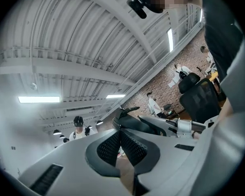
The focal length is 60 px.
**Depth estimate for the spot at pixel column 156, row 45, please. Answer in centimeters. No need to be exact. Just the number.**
195

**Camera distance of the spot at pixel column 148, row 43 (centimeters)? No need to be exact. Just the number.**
144

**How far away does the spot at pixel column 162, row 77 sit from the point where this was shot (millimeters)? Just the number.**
2941

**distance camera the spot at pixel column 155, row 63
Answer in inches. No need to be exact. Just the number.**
105

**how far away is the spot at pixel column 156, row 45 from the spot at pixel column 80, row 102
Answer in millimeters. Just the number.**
4348

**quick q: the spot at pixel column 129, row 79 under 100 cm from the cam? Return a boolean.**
false

